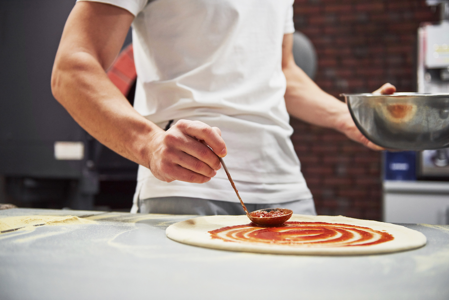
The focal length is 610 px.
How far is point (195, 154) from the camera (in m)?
0.83
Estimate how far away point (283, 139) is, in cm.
106.8
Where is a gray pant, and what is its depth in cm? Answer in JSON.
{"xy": [215, 206], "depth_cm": 100.3}
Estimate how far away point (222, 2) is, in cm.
99.9
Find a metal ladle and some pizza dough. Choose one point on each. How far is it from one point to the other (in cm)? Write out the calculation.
Metal ladle: pixel (262, 219), depth ~ 87.9 cm
Pizza dough: pixel (297, 236), depth ~ 81.7 cm
Difference across the image ~ 4.5 cm
Depth difference = 87.9 - 81.7 = 6.2 cm
Distance = sqrt(difference across the image**2 + depth difference**2) = sqrt(4.5**2 + 6.2**2) = 7.7 cm
